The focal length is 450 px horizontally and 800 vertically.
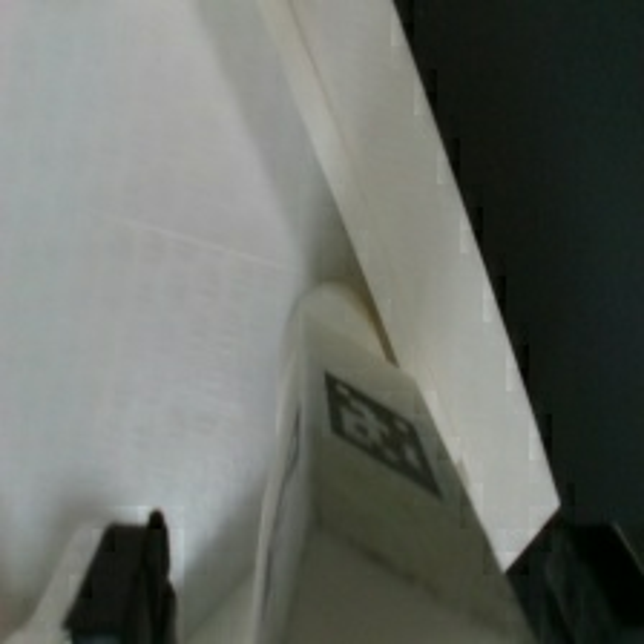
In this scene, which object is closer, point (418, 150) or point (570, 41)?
point (418, 150)

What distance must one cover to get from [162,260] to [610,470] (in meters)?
0.157

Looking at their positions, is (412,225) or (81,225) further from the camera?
(81,225)

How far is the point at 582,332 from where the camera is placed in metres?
0.152

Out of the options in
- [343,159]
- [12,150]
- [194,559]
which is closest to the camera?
[343,159]

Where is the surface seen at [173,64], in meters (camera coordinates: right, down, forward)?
(-0.044, -0.041, 0.132)

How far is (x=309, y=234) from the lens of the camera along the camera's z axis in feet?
0.462

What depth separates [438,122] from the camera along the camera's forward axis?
14.0cm

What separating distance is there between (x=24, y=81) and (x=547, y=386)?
0.172m

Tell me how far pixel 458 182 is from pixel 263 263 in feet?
0.207

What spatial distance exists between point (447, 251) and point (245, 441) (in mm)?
74

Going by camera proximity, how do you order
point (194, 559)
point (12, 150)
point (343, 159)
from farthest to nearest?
1. point (194, 559)
2. point (12, 150)
3. point (343, 159)

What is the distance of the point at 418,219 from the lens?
0.116 meters

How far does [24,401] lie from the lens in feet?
0.476

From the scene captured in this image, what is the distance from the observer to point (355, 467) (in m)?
0.062

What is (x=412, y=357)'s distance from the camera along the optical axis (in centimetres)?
12.2

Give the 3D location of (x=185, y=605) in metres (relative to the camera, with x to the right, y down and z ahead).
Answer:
(-0.049, 0.056, 0.158)

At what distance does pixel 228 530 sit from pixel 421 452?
89mm

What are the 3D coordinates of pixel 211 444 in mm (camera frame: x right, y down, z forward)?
(-38, 24, 150)

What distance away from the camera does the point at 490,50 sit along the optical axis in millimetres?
138

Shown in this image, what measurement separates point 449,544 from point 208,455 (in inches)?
3.97

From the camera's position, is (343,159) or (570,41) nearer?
(343,159)

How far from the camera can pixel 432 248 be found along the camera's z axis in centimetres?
11.7
